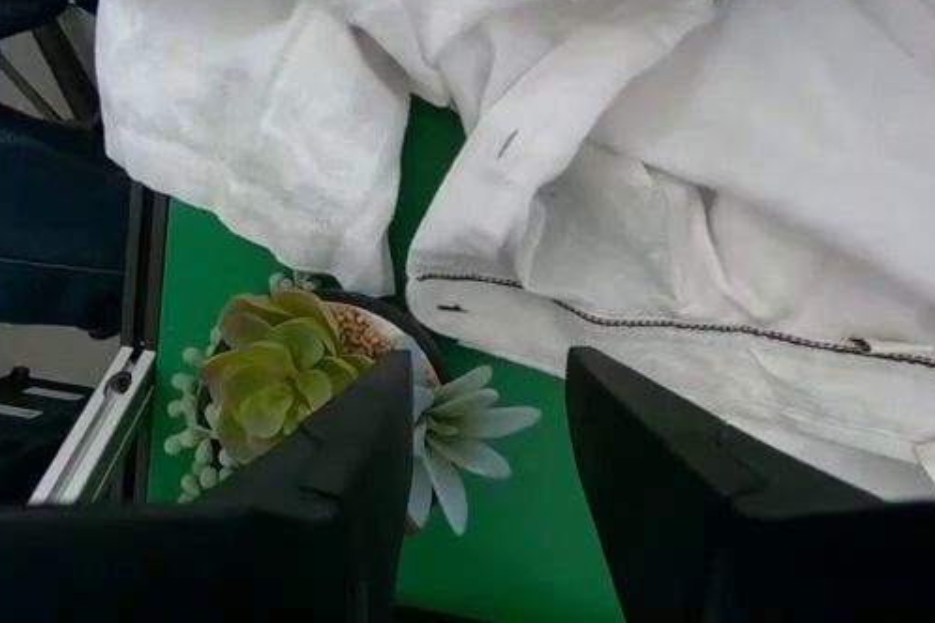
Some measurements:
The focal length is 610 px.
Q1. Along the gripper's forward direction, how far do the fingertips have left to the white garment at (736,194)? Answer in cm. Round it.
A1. About 13cm, forward only.

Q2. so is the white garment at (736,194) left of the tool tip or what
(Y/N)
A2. N

